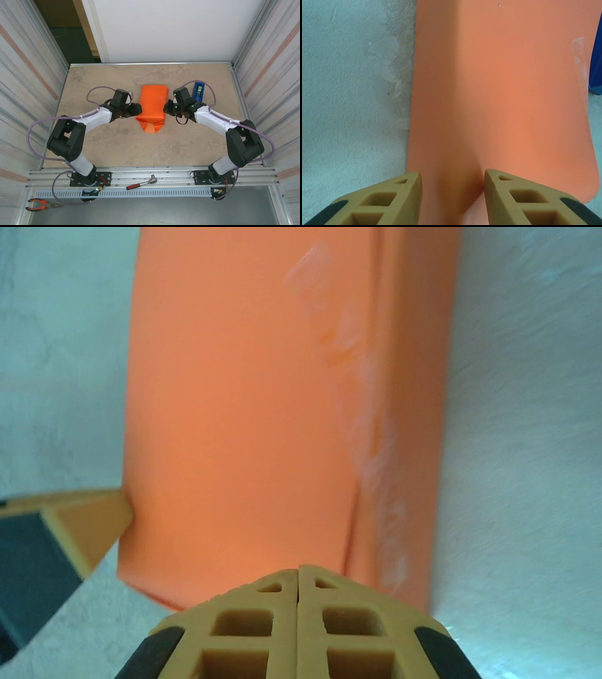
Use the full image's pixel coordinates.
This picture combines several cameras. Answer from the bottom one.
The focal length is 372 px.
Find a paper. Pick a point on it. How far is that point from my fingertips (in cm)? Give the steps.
Where the fingertips would meet: at (301, 584), depth ~ 9.4 cm
Paper: at (244, 406), depth ~ 15.5 cm
Forward = object depth - fingertip depth = 15.5 - 9.4 = 6.1 cm
Right of the fingertips ~ -2.3 cm
Down from the fingertips ~ -5.2 cm
Distance = sqrt(forward**2 + right**2 + down**2) = sqrt(6.1**2 + (-2.3)**2 + (-5.2)**2) = 8.3 cm
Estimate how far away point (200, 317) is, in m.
0.160
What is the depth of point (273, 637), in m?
0.061
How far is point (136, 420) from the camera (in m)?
0.191
